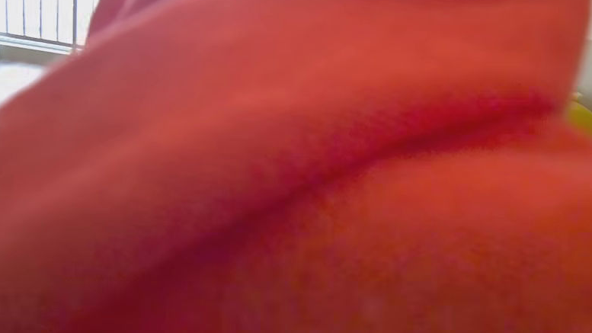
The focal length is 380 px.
| camera range to the point at (21, 73) | 2.69 m |
| distance from camera to the point at (73, 1) | 3.12 m |
| the point at (64, 2) distance from lens | 3.10 m |
